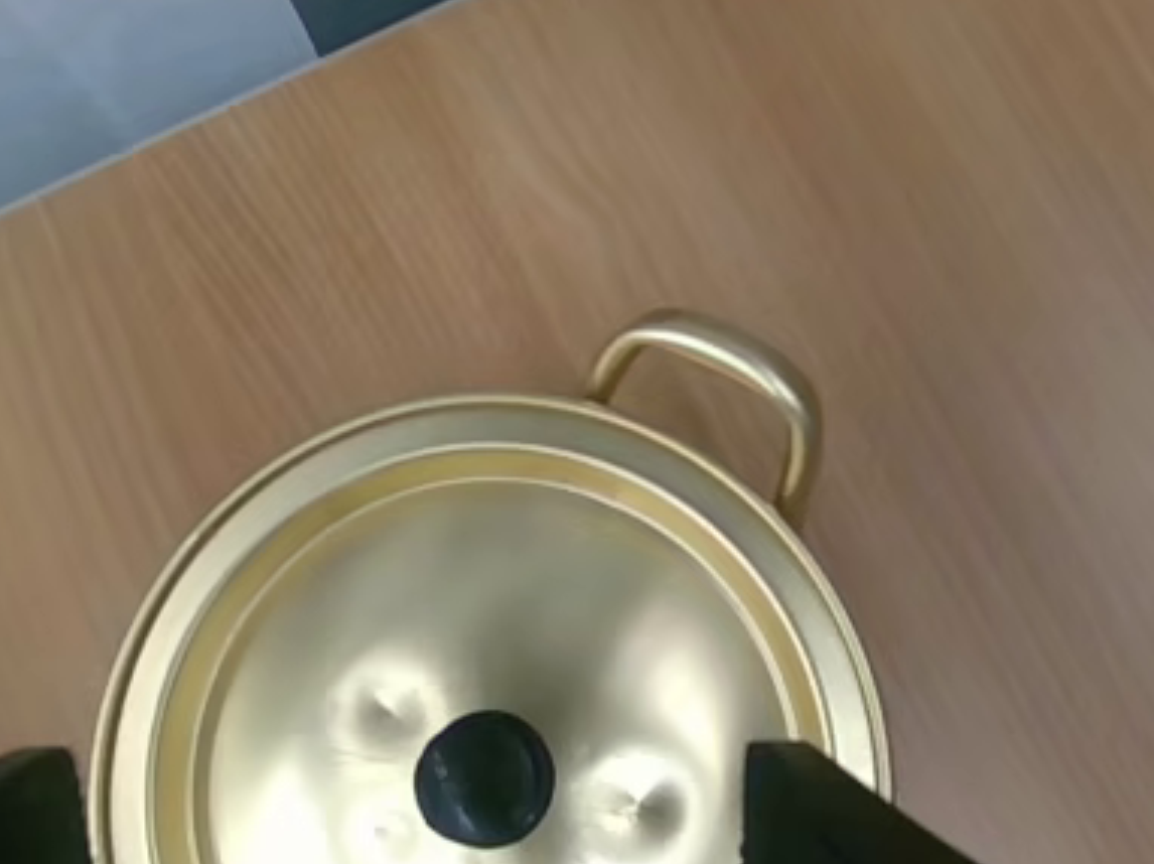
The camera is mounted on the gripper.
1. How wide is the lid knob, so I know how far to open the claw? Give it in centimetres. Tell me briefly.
It measures about 3 cm.
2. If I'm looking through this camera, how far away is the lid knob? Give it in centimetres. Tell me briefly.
About 23 cm from the camera.
